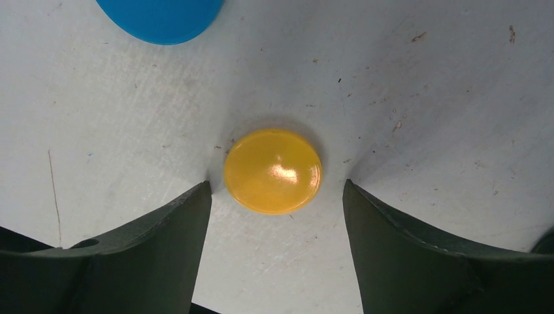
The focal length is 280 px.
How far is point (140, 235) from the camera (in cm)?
8.1
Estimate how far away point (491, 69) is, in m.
0.12
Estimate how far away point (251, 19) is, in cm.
11.1
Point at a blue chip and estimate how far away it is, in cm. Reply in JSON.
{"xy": [164, 22], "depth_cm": 10.8}
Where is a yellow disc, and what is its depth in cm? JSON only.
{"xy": [274, 173], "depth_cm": 14.3}
